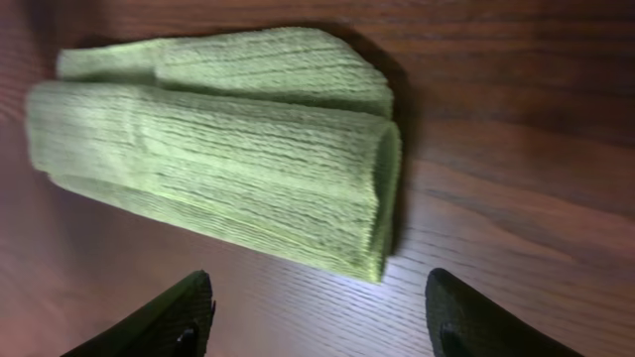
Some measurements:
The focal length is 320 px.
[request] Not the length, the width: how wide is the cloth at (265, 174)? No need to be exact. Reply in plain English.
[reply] About 128 mm.
